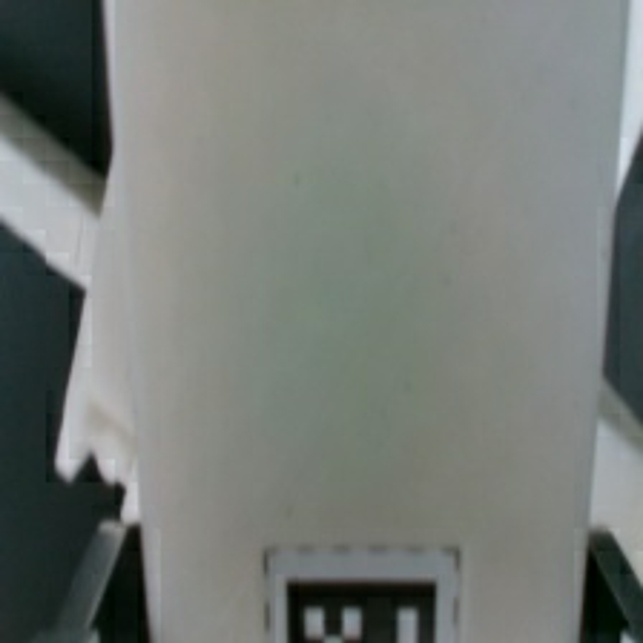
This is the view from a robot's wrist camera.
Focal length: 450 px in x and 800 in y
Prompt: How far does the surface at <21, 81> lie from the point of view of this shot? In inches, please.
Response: 8.4 in.

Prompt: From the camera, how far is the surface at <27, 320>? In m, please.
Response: 0.238 m.

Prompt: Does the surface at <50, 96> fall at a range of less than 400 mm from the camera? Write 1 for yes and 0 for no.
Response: 1

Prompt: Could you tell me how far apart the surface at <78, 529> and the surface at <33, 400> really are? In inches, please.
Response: 1.9 in.

